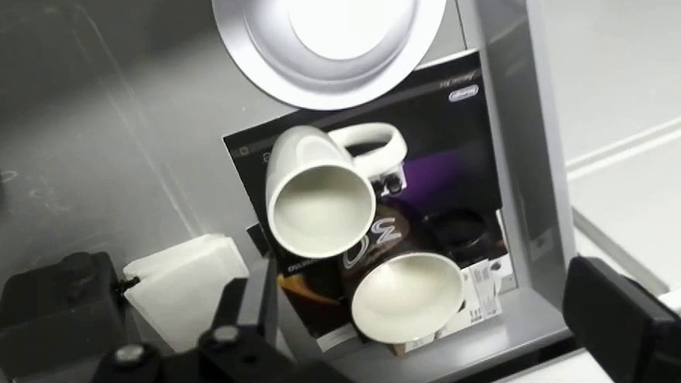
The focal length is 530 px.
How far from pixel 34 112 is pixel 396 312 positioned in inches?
12.78

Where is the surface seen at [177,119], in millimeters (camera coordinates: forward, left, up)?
(398, 124, 54)

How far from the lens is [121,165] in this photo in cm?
40.5

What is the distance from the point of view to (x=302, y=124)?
0.418 metres

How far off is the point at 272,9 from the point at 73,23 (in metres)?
0.138

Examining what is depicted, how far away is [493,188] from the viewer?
47.7cm

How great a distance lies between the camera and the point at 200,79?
388 millimetres

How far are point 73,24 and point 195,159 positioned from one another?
0.411 feet

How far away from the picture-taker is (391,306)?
18.21 inches

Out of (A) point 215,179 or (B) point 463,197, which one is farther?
(B) point 463,197

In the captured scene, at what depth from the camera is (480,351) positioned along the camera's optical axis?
501 mm

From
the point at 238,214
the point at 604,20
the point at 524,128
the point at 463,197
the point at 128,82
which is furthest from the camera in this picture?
the point at 604,20

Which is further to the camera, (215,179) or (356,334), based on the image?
(356,334)

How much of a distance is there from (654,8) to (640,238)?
0.499 m

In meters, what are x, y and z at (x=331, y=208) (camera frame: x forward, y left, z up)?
(0.388, 0.007, -0.013)

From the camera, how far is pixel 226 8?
1.195ft

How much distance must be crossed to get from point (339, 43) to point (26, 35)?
211 mm

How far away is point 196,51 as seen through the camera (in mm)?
379

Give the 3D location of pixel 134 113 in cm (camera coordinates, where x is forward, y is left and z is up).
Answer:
(38.9, 15.4, 5.8)

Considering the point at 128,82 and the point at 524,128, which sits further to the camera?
the point at 524,128

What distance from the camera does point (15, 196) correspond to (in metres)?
0.399

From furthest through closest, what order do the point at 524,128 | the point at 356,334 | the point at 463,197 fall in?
the point at 356,334, the point at 463,197, the point at 524,128

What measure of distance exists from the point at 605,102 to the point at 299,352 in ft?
1.441
